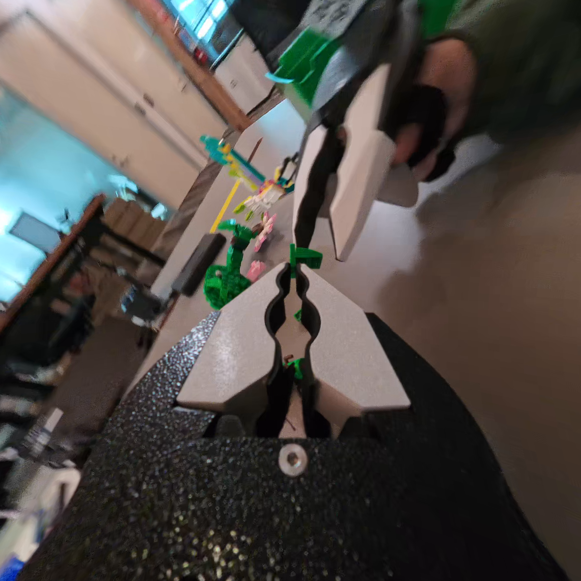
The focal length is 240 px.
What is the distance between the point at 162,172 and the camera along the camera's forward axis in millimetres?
3849

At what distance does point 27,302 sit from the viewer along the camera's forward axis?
121.3cm

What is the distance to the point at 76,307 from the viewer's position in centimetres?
187.6

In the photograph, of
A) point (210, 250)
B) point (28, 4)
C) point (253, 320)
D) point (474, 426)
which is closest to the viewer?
point (474, 426)

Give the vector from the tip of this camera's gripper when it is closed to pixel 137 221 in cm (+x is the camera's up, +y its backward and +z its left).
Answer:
(99.1, -342.4, 224.0)

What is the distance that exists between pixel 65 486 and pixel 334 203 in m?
0.528

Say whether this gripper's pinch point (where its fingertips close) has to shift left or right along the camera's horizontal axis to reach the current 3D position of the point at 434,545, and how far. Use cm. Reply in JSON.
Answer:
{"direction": "right", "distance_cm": 2.3}

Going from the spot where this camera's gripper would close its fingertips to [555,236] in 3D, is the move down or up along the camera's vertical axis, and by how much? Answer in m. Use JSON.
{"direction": "up", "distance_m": 0.018}

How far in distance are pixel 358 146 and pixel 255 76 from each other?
463.2cm

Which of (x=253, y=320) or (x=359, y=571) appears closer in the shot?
(x=359, y=571)

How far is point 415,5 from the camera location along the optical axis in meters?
0.121

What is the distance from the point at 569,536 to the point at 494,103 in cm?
24.8

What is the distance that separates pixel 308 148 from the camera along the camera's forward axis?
0.601 ft

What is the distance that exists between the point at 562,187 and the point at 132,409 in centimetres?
26.2

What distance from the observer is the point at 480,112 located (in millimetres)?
179

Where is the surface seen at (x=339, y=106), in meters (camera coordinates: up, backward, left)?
(0.125, -0.166, -0.033)

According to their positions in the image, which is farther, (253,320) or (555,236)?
(555,236)

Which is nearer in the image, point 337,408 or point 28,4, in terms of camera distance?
point 337,408

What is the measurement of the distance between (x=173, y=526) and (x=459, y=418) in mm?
65

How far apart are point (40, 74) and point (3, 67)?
295 mm

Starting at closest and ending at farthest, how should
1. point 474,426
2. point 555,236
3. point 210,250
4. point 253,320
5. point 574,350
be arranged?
point 474,426, point 253,320, point 574,350, point 555,236, point 210,250

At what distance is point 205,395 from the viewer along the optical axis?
0.066 m

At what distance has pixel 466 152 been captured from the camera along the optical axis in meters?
0.221

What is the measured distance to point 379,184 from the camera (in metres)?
0.129

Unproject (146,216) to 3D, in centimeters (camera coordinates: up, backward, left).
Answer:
(111.1, -366.1, 217.0)

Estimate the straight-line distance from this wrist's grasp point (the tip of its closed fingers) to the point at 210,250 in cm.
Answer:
32.7

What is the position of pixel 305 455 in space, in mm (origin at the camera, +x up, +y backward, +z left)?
(-34, -51, -3)
